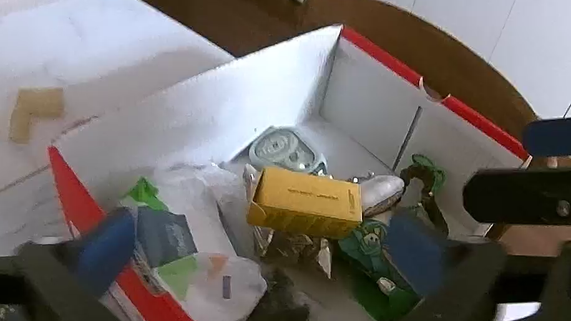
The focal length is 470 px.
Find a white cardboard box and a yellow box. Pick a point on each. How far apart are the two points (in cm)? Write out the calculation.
White cardboard box: pixel (362, 107), depth: about 44.0 cm
Yellow box: pixel (293, 203), depth: about 29.8 cm
Difference across the image: about 9.7 cm
Depth difference = 44.0 - 29.8 = 14.2 cm
Straight-line distance = sqrt(difference across the image^2 + depth difference^2) = sqrt(9.7^2 + 14.2^2) = 17.2 cm
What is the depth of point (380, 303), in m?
0.31
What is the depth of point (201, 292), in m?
0.26
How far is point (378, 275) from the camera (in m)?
0.31
